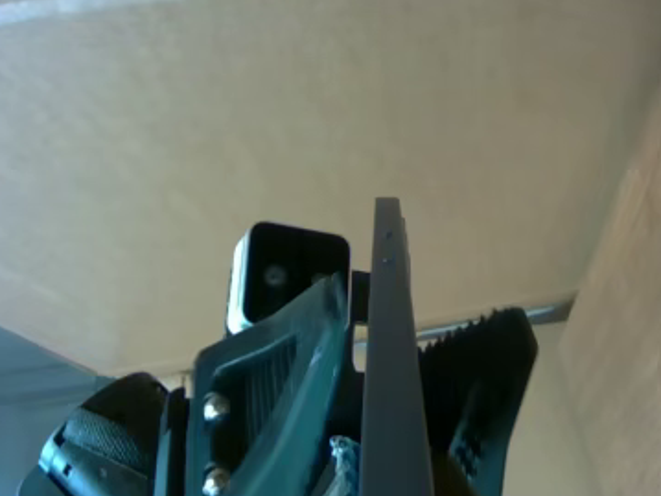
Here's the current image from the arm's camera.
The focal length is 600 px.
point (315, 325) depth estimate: 13 centimeters
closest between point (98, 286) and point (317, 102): Point (317, 102)
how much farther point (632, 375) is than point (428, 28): 19 centimeters
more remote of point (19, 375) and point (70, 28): Point (19, 375)
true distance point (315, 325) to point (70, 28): 36 centimeters
